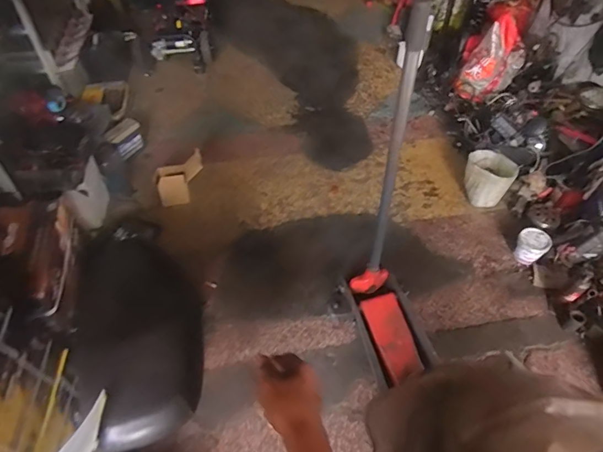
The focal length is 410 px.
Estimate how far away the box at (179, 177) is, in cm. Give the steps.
Edge pixels: (198, 148), (163, 206)
Actual span ≈ 30.4 cm
Apparent span = √((198 − 163)² + (206 − 148)²) = 68 px
Depth = focal length × actual span / apparent span = 410 × 30.4 / 68 = 183.3 cm
